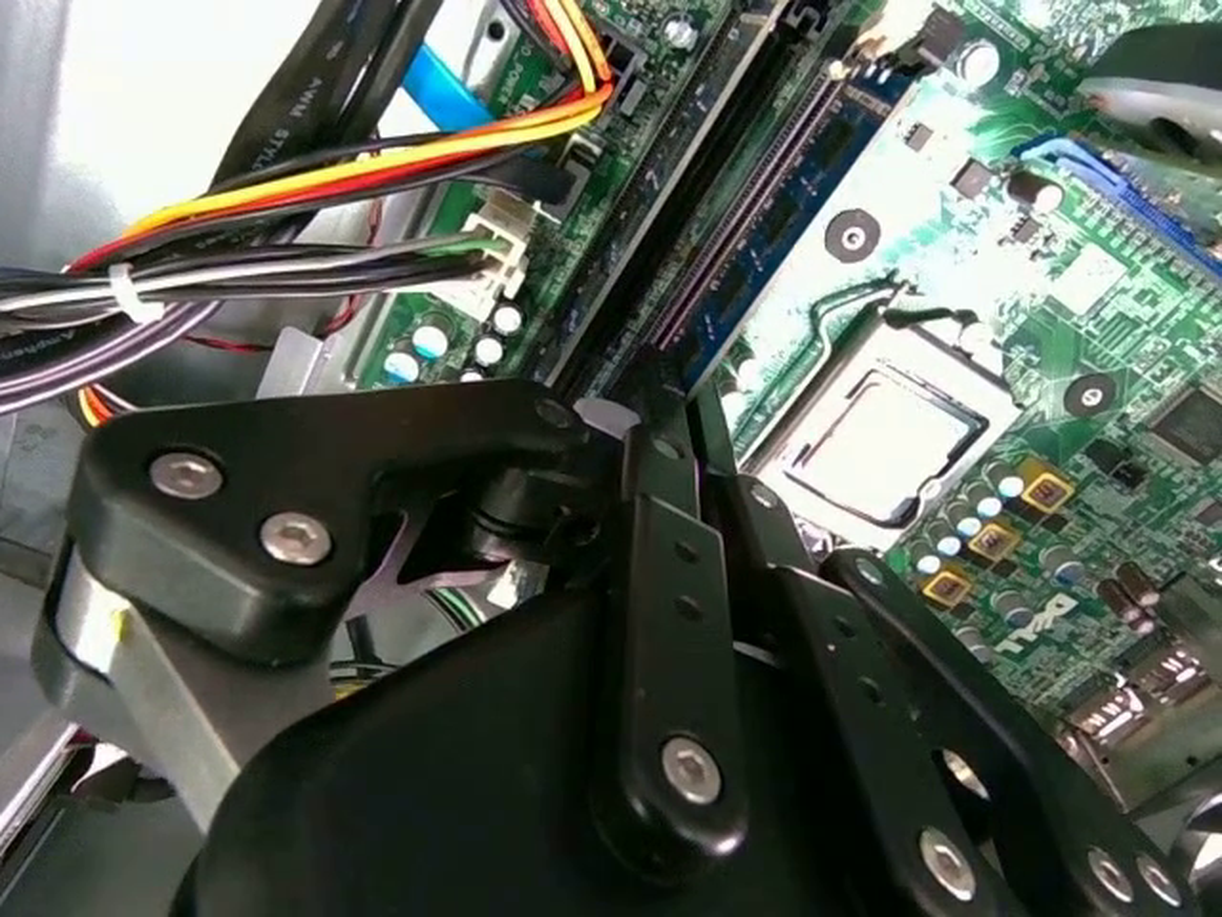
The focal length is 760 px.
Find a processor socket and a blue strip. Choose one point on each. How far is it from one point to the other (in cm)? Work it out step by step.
Processor socket: at (898, 415), depth ≈ 18.0 cm
Blue strip: at (443, 96), depth ≈ 11.5 cm
Difference in the image plane ≈ 10.5 cm
Depth difference = 18.0 - 11.5 = 6.5 cm
Total distance = sqrt(difference in the image plane^2 + depth difference^2) = sqrt(10.5^2 + 6.5^2) = 12.3 cm
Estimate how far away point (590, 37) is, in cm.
11.5
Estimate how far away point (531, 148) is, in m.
0.124
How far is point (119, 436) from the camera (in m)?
0.074
